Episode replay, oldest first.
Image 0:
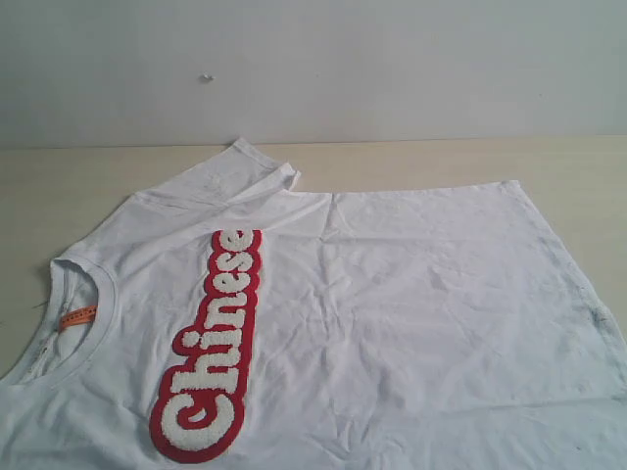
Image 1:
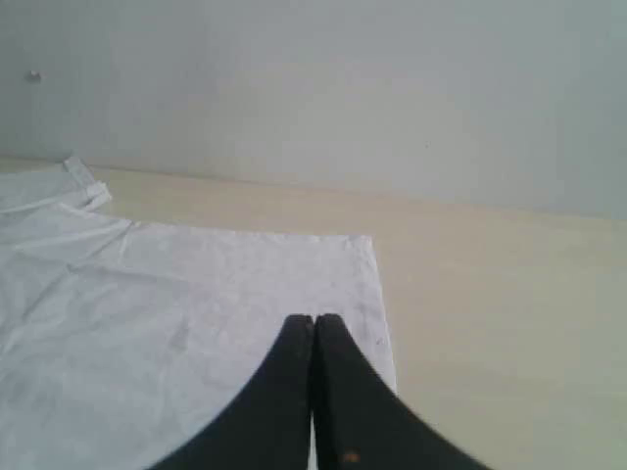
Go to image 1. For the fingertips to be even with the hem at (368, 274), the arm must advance 12.8 inches.
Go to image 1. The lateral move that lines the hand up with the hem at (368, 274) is 2.4 inches to the right.
